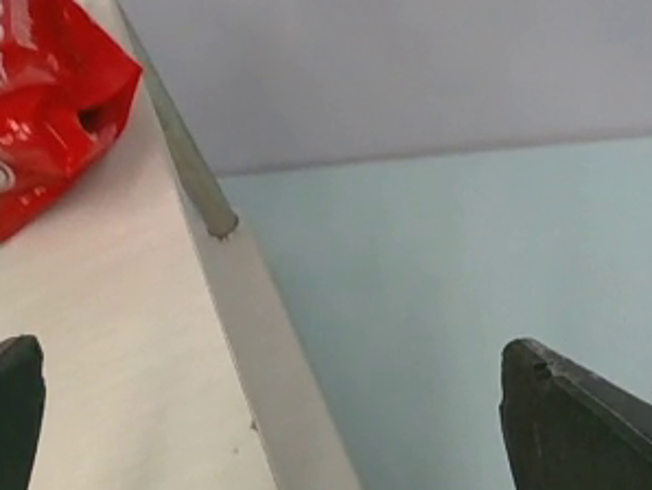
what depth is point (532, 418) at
13.4 cm
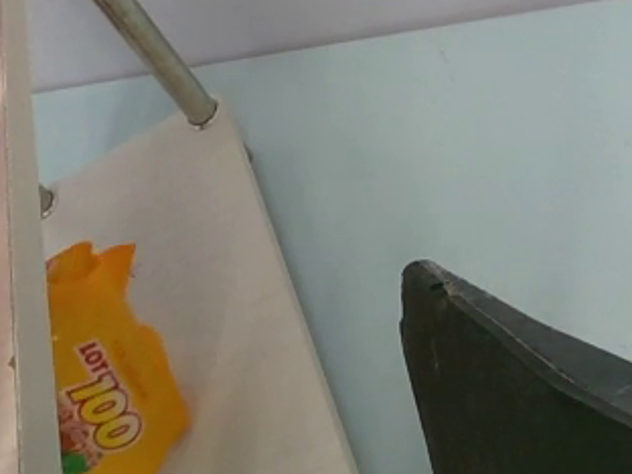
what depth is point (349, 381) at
53.6 cm
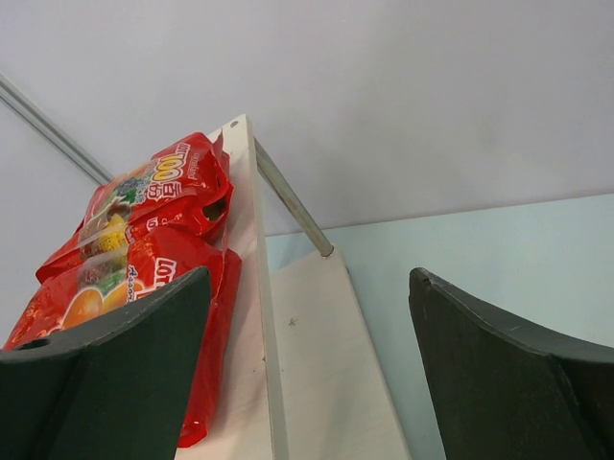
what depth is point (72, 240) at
30.4 cm
